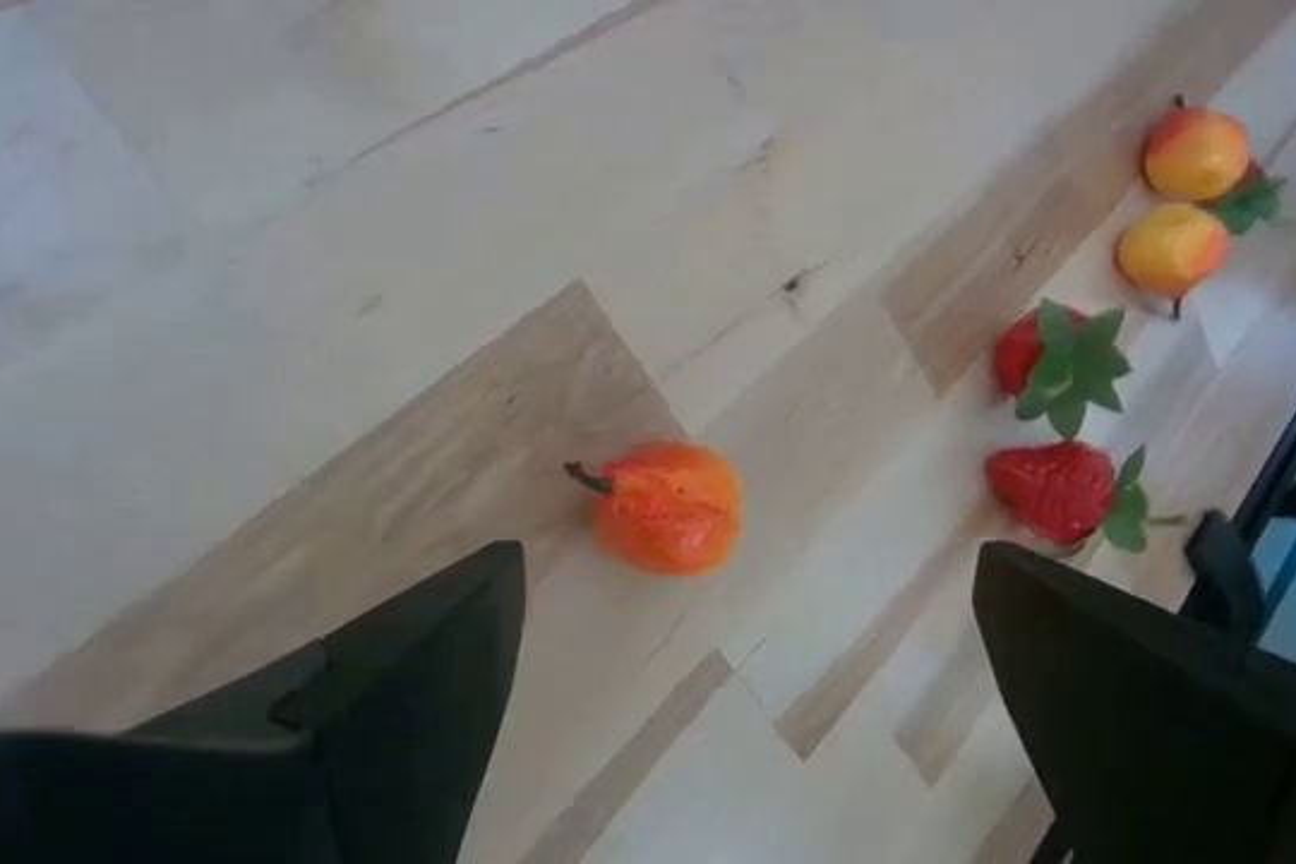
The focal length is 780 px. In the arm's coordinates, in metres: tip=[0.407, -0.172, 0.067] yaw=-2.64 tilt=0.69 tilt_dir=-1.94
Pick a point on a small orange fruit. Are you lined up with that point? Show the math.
Small orange fruit: pixel (668, 507)
Spot straight below the gripper: (565, 547)
Error right in the image ≈ 0.011 m
Error up in the image ≈ 0.009 m
Image right, in the arm's axes = (cos(yaw), sin(yaw)) = (cos(-2.64), sin(-2.64)) = (-0.877, -0.481)
Image up, in the arm's axes = (-sin(yaw), cos(yaw)) = (0.481, -0.877)
Move = error right × image right + error up × image up = 0.011 × (-0.877, -0.481) + 0.009 × (0.481, -0.877) = (-0.005, -0.013) m
Goal = tip + move = (0.407, -0.172) + (-0.005, -0.013) = (0.402, -0.185) m
Distance to move = √((-0.005)² + (-0.013)²) = 0.014 m
Lined up (within 0.02 m)? 0.014 < 0.02, so yes
